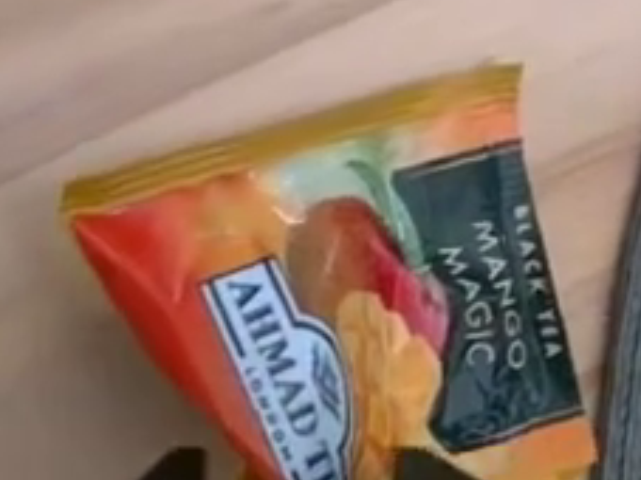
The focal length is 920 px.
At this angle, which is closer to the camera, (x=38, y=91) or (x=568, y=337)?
(x=38, y=91)

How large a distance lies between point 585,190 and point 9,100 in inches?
3.65

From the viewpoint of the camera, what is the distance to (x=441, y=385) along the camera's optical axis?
0.130 meters

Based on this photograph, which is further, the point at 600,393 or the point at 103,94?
the point at 600,393

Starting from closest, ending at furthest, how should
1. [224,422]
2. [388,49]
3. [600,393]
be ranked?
1. [224,422]
2. [388,49]
3. [600,393]

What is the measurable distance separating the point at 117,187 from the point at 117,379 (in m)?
0.024

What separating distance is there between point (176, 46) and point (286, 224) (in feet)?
0.089

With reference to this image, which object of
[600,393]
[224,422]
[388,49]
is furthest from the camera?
[600,393]

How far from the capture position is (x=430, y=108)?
133 millimetres

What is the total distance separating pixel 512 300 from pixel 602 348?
2.6cm

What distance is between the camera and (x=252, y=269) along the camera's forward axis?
0.345 feet

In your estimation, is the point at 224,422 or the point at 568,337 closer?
the point at 224,422

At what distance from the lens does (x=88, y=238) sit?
0.323 feet

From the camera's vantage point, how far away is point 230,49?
12.0 cm

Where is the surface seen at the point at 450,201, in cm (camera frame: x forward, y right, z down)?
(13.3, 1.8, -0.5)

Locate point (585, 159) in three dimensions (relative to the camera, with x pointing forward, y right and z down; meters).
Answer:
(0.154, 0.042, -0.012)

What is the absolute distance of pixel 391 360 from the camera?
0.115 m

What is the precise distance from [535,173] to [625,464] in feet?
0.175

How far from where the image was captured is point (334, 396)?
0.353 ft

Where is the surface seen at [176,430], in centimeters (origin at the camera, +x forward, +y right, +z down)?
(11.7, -1.9, 2.5)

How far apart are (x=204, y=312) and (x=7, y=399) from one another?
27mm

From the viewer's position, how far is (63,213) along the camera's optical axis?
4.10 inches

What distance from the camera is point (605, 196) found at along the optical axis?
156mm
